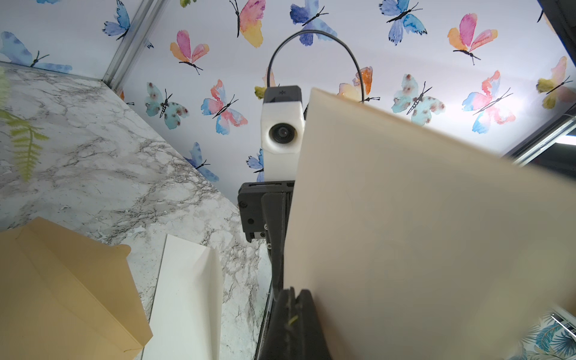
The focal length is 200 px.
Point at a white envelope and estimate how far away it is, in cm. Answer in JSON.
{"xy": [187, 308], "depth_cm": 35.8}
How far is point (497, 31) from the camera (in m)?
0.528
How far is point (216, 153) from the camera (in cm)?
71.0
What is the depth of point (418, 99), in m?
0.596
